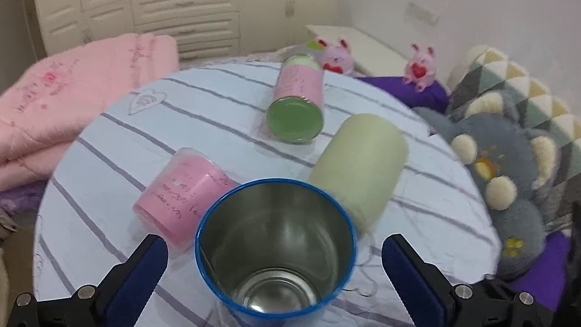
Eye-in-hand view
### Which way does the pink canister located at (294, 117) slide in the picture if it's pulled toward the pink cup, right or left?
Left

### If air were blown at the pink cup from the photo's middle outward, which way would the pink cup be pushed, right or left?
Left

